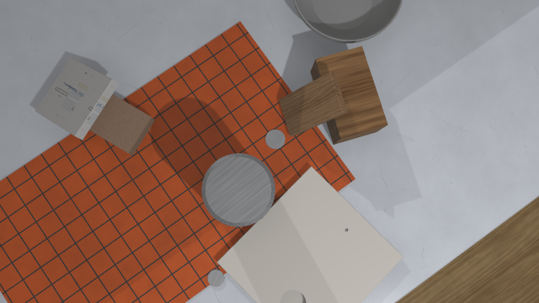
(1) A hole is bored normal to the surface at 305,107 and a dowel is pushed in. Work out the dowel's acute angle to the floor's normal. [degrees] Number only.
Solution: 51
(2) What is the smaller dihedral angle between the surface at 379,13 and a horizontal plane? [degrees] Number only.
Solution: 39
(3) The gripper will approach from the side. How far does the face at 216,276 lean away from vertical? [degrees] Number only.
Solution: 90
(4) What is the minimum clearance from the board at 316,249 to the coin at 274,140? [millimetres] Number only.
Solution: 43
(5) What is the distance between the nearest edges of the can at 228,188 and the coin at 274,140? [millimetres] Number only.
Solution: 30
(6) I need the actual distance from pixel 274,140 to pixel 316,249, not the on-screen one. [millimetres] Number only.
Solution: 141
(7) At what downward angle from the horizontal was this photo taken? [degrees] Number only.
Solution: 83
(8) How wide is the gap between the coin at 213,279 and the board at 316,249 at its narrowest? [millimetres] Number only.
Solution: 5
